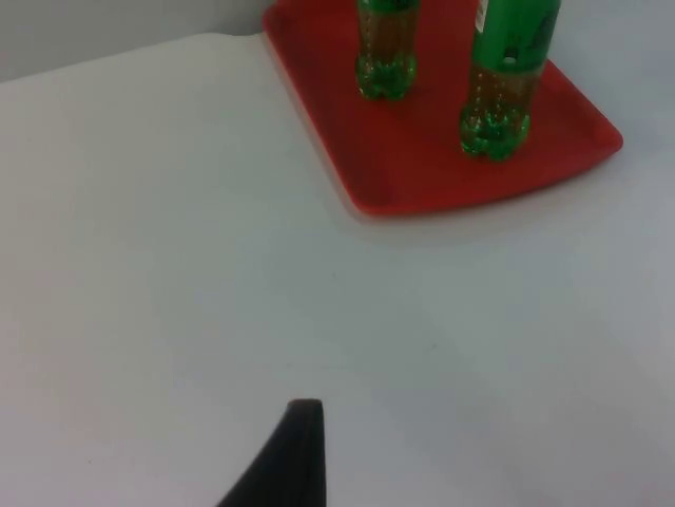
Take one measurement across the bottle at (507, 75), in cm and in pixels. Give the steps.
Physical size ≈ 5.4 cm
Edges: (471, 67), (537, 82)
Size in the image = √((537 − 471)² + (82 − 67)²) = 68 px
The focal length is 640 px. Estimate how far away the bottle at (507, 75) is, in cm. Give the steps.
Distance = focal length × physical size / size in the image = 640 × 5.4 / 68 = 50.8 cm
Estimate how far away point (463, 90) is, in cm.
65.3
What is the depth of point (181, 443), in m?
0.42
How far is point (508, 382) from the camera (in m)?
0.44
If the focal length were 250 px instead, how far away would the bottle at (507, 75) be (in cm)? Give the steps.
Distance = focal length × physical size / size in the image = 250 × 5.4 / 68 = 19.9 cm
